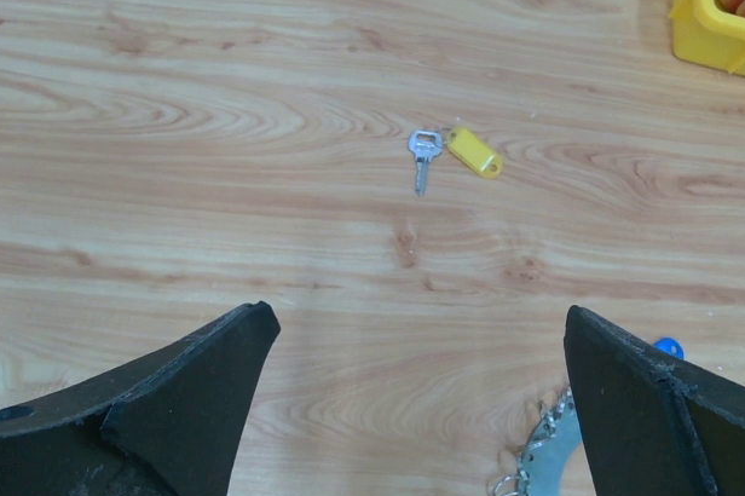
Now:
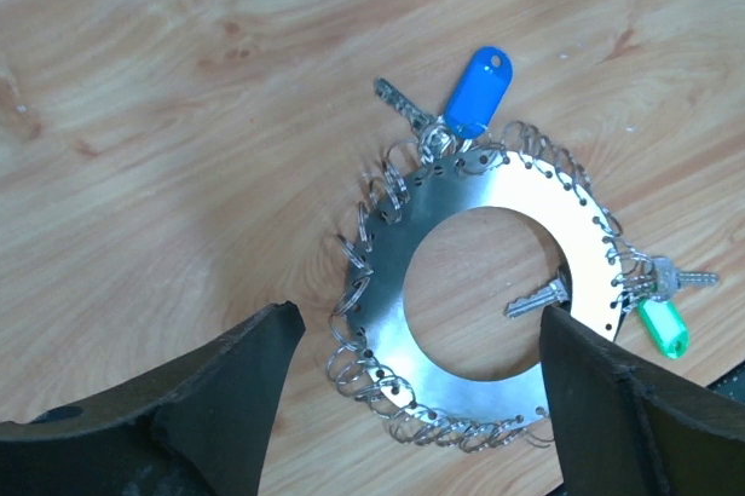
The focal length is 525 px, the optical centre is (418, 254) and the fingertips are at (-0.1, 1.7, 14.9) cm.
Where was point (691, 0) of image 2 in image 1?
out of view
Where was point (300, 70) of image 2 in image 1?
[556, 299]
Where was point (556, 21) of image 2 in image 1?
[720, 344]
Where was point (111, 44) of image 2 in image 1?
[468, 243]
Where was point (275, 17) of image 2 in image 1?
[554, 268]
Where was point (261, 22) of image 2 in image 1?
[546, 267]
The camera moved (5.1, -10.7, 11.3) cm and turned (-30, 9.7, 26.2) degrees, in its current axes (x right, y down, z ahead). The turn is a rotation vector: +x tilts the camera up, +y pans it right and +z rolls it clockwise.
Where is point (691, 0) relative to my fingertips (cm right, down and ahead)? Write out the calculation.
In image 1: out of view, so can't triangulate
Estimated depth ≈ 28.3 cm
Right of the camera ≈ 14.9 cm
Down from the camera ≈ -13.9 cm
Offset = (right, down, depth) - fingertips = (14.9, -13.9, 28.3) - (-0.1, 1.7, 14.9) = (15.0, -15.6, 13.4) cm
Between the fingers? no
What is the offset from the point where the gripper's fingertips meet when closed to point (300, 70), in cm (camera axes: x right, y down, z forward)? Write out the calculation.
In image 1: (556, 299)
Lens distortion: small
Corrected for the turn = (556, 299) rotated by (30, -9.7, -26.2) degrees = (415, -34)
Shift in x = 415 - 300 = 115 px
Pixels from centre = 415 - 418 = -3 px
Depth = (focal length · move right - pixels from centre · move ahead) / shift = (525 · 5.1 - (-3) · 11.3) / 115 = (2677.5 - (-33.9)) / 115 = 2711.4 / 115 = 23.6 cm
Right of the camera = (x - centre x) · depth / focal length = (300 - 418) · 23.6 / 525 = -5.3 cm
Down from the camera = (y - centre y) · depth / focal length = (70 - 254) · 23.6 / 525 = -8.3 cm
Offset = (right, down, depth) - fingertips = (-5.3, -8.3, 23.6) - (-0.1, 1.7, 14.9) = (-5.2, -10.0, 8.7) cm
Between the fingers? no
